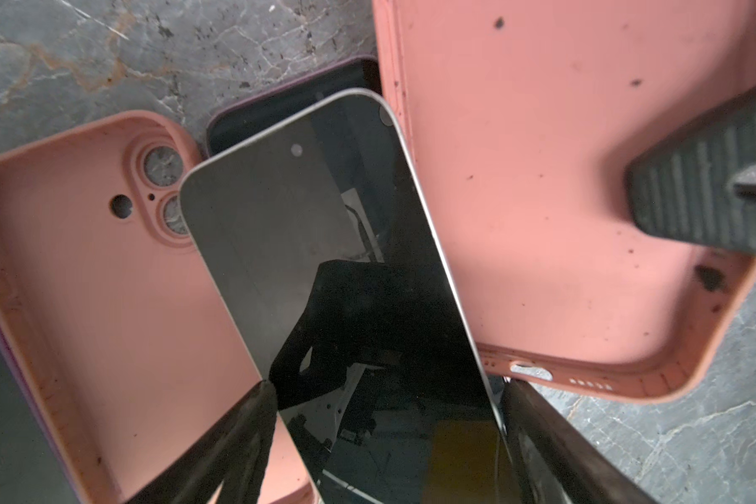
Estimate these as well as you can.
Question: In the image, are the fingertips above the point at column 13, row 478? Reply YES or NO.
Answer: YES.

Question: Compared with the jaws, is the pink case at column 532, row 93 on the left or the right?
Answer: It's right for the pink case at column 532, row 93.

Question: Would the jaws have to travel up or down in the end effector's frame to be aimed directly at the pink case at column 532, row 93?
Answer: You'd move up.

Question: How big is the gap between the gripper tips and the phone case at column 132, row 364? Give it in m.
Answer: The gap is 0.10 m.

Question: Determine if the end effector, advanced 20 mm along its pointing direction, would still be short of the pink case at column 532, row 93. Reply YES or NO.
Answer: NO

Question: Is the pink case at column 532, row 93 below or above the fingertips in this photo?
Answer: The pink case at column 532, row 93 appears above the fingertips in the photo.

